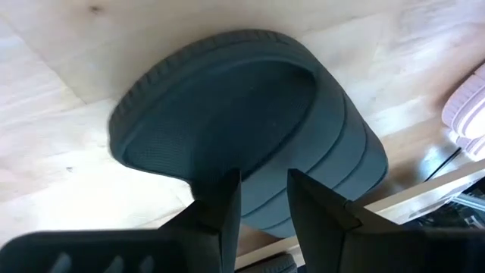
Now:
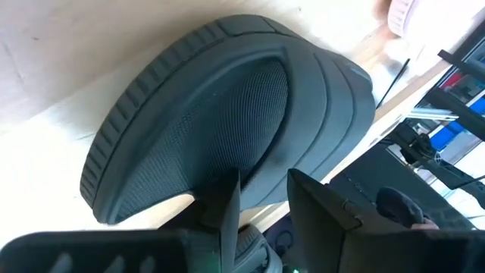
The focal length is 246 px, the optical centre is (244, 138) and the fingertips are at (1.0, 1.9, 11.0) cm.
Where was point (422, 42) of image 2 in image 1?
[474, 136]
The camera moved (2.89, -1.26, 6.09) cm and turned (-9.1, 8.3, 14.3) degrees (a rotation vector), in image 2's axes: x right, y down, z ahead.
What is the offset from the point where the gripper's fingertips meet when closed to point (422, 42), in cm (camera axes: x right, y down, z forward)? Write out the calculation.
In image 1: (474, 136)
Lens distortion: small, but the parallax is too slight for a reliable depth
Depth by eye ≈ 18.9 cm
Right of the camera ≈ 13.9 cm
Down from the camera ≈ -7.5 cm
Offset = (right, down, depth) − fingertips = (13.9, -7.5, 18.9) − (1.0, 1.9, 11.0) = (12.9, -9.4, 7.9) cm
Between the fingers? no
